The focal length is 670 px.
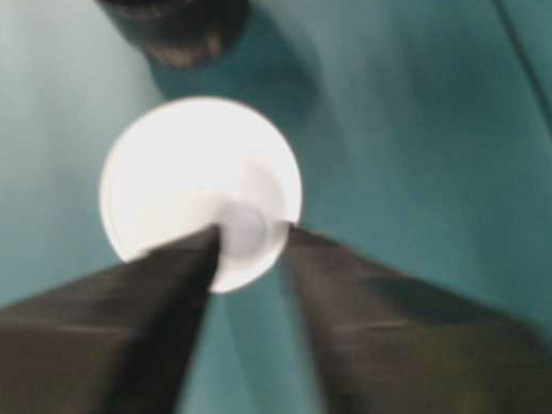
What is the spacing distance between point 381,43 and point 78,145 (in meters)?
0.167

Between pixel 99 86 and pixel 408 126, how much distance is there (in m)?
0.166

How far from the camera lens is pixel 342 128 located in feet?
1.091

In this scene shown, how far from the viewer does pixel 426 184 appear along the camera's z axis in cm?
31.8

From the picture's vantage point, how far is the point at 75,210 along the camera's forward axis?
343 mm

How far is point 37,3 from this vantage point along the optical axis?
0.383 m

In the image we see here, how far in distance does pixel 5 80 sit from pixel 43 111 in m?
0.033

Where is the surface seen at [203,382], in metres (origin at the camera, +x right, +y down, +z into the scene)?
(-0.034, 0.083, 0.310)

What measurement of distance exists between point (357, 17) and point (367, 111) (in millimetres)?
53

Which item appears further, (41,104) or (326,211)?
(41,104)

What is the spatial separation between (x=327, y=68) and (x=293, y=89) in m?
0.020

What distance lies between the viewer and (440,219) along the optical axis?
0.313 meters

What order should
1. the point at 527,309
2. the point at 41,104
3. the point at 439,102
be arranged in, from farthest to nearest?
the point at 41,104
the point at 439,102
the point at 527,309

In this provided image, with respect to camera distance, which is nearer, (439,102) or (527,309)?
(527,309)

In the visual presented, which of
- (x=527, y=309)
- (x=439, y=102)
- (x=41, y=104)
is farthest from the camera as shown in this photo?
(x=41, y=104)

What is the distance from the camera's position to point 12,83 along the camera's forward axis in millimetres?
371

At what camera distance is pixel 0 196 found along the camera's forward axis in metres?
0.353

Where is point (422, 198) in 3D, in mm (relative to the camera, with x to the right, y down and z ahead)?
(70, -4, 317)

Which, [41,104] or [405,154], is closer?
[405,154]

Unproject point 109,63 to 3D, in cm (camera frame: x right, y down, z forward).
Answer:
(-9.1, -7.8, 36.4)

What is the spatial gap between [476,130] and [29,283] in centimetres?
23.7

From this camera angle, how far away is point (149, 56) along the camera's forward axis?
0.345 meters

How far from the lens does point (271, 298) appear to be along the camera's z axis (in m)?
0.315
